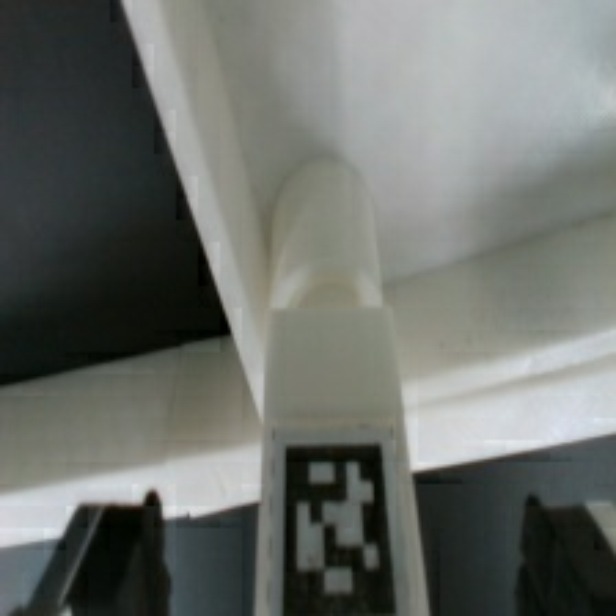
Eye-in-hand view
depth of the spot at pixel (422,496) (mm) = 215
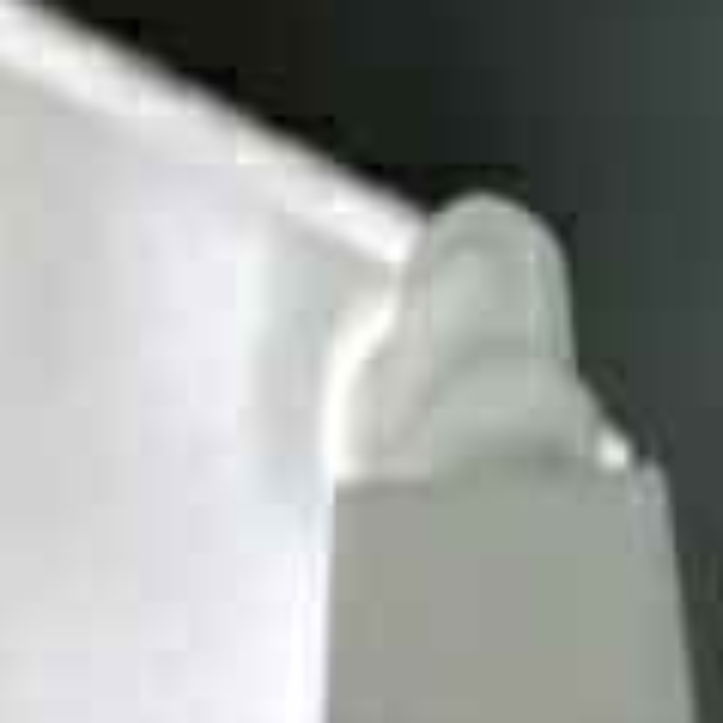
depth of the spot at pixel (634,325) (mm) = 221
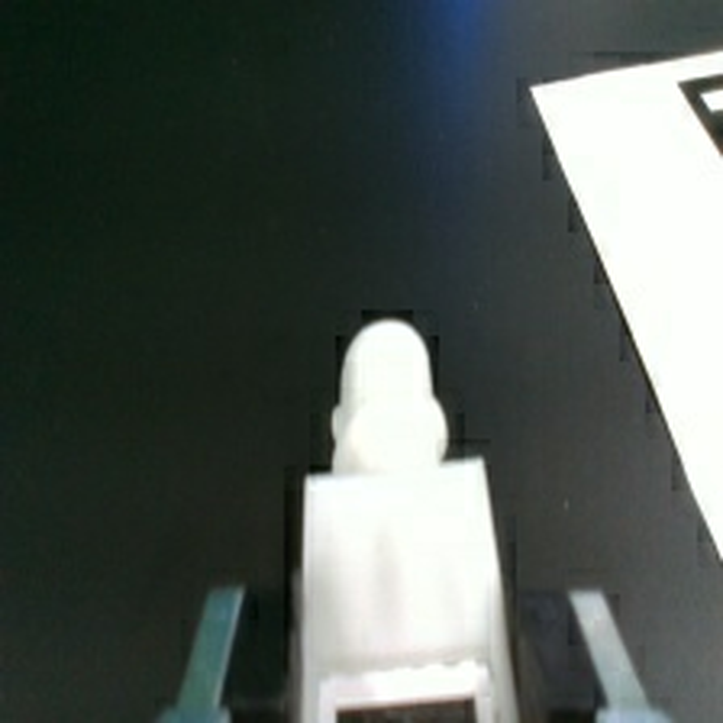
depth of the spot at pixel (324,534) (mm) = 70
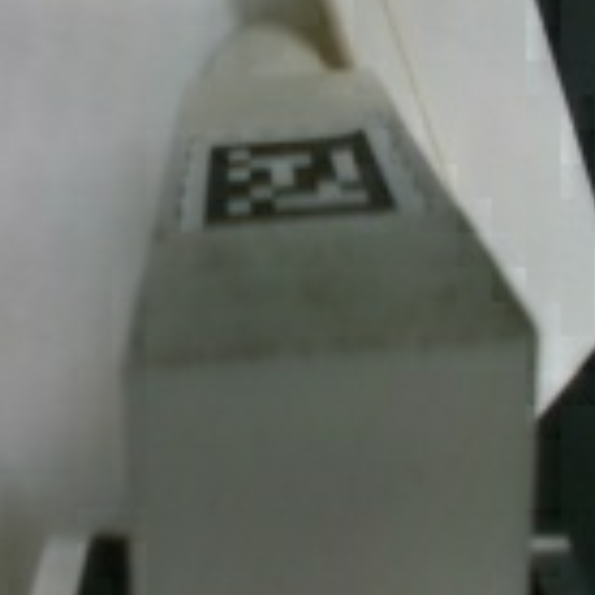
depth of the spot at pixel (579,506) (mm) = 170
